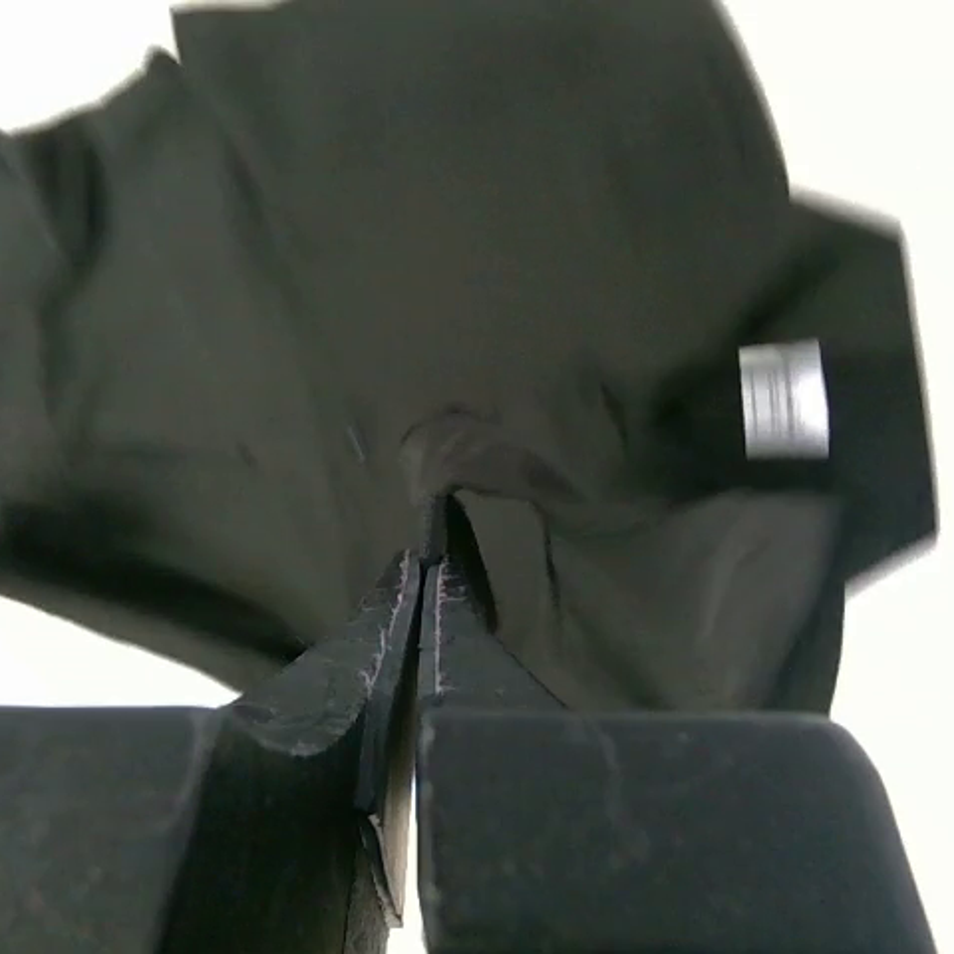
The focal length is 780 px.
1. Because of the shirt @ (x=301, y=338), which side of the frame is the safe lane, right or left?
Right.
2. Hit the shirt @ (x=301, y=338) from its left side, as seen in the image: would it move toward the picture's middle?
Yes.
